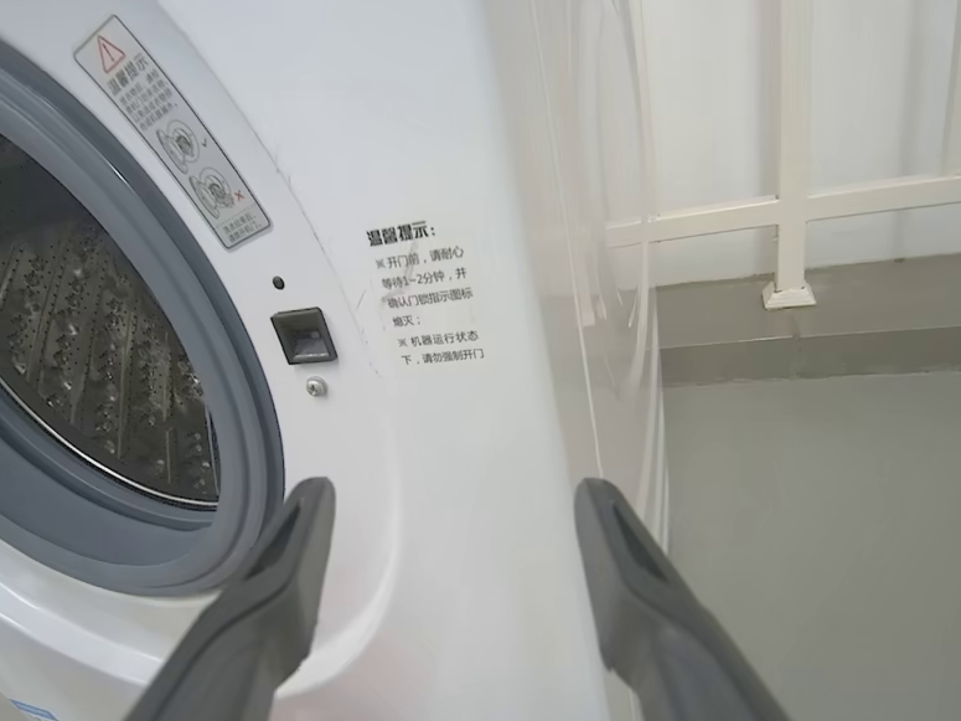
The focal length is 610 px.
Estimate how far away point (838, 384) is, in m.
0.89
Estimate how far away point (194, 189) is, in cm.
21.8
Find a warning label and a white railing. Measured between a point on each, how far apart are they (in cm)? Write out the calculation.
Warning label: at (114, 58), depth ≈ 20.1 cm
White railing: at (797, 207), depth ≈ 85.2 cm
Difference across the image ≈ 64.5 cm
Depth difference = 85.2 - 20.1 = 65.1 cm
Straight-line distance = √(difference across the image² + depth difference²) = √(64.5² + 65.1²) = 91.6 cm
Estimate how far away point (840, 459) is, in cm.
76.4
